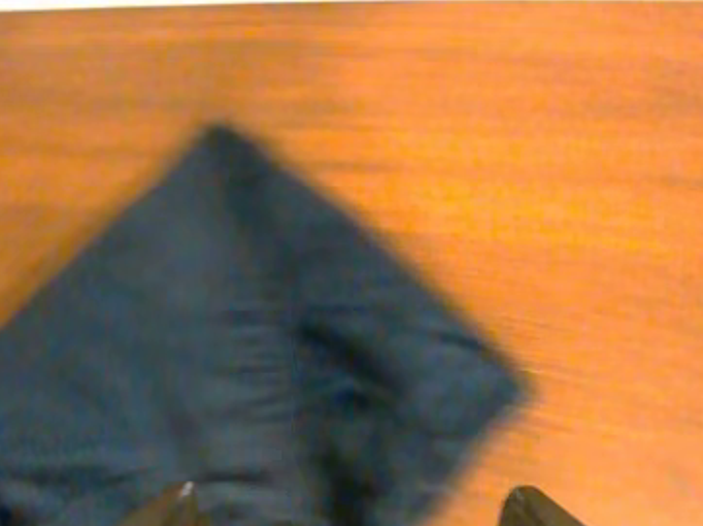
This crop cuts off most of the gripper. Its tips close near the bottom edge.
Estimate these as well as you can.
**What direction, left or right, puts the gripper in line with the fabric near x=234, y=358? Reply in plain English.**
Left, judging by the image.

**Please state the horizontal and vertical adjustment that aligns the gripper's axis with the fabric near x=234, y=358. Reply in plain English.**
Move the gripper 0.07 metres left and 0.12 metres down.

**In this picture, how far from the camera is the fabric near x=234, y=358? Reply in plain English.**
It's roughly 0.36 metres from the lens.

